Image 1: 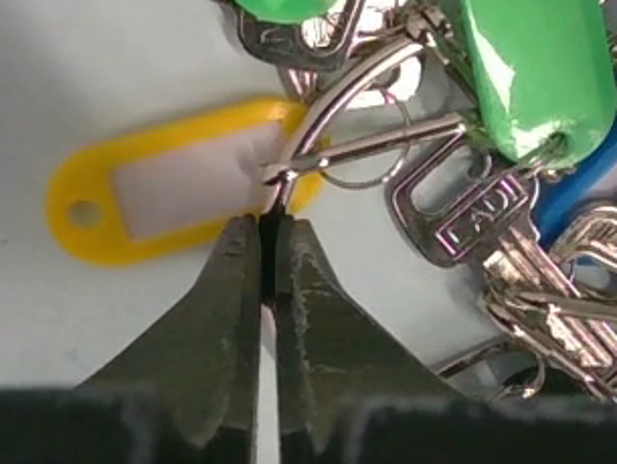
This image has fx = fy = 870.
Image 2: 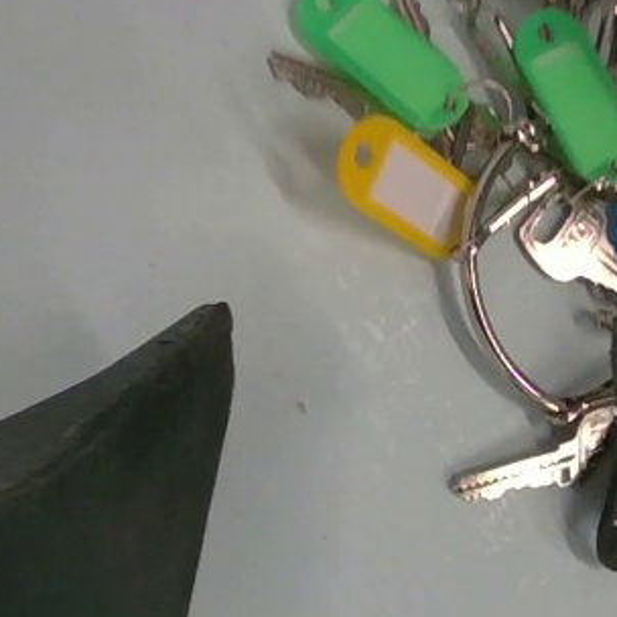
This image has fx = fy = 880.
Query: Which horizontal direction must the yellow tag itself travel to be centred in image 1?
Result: right
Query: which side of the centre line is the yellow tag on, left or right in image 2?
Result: right
